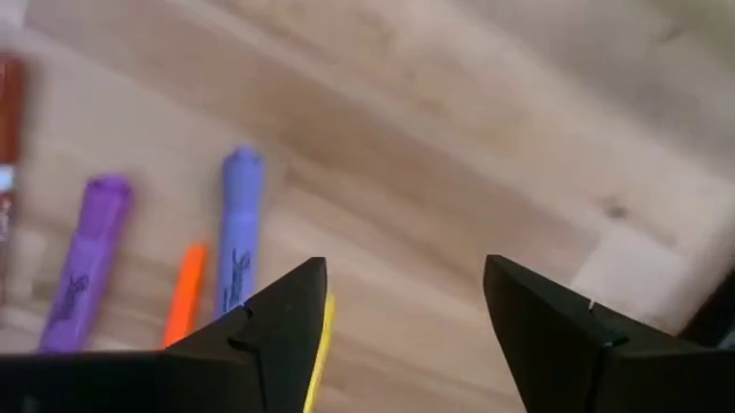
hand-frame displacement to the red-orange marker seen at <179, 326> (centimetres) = 11.3 to the left, 7.2 down, 6.5 forward
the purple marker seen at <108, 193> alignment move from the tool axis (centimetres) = 12.9 to the left, 0.3 up
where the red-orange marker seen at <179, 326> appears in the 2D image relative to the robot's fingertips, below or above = below
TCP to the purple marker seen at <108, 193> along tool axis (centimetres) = 6.1
